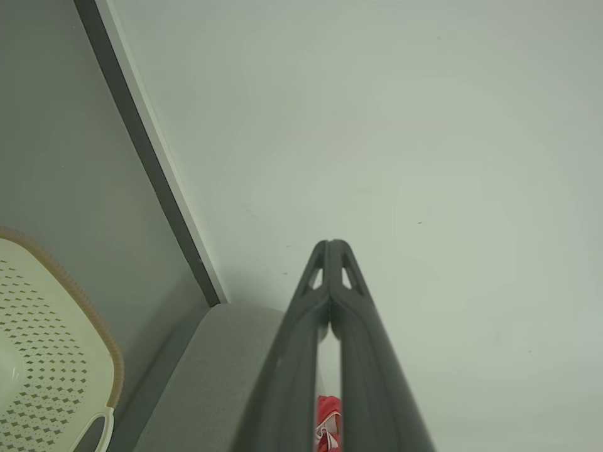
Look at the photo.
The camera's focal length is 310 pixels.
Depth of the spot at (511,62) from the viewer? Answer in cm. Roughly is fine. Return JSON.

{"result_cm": 41}

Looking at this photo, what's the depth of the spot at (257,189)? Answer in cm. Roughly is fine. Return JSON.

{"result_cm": 65}

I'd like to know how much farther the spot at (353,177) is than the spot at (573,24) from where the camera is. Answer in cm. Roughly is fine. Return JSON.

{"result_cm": 21}

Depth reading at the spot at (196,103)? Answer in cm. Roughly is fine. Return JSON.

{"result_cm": 58}

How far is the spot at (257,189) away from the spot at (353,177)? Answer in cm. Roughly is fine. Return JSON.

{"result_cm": 20}

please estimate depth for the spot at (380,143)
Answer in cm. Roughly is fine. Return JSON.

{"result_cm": 54}

